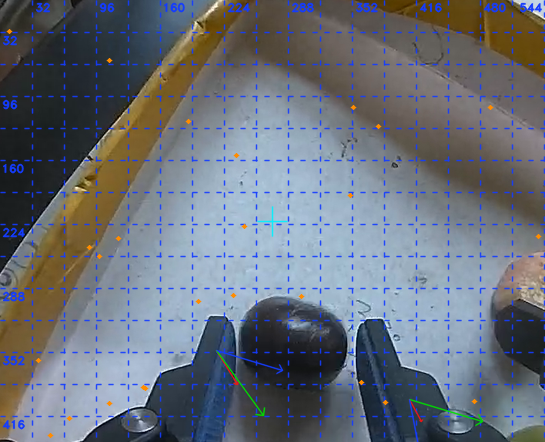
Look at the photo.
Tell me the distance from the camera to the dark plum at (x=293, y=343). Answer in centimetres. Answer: Approximately 11.1 centimetres.
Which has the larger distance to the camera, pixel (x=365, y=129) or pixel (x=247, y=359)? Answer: Pixel (x=365, y=129) is the more distant one.
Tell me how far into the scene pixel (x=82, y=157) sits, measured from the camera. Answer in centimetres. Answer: Looks like 15.3 centimetres.
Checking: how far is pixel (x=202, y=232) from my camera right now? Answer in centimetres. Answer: Looks like 13.7 centimetres.
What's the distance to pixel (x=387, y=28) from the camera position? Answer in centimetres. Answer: About 15.5 centimetres from the camera.
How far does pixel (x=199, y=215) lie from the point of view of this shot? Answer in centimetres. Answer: Approximately 13.8 centimetres.
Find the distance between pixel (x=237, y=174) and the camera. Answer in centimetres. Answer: That's 14.3 centimetres.
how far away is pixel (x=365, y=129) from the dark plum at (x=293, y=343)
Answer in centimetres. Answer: Around 7.7 centimetres.
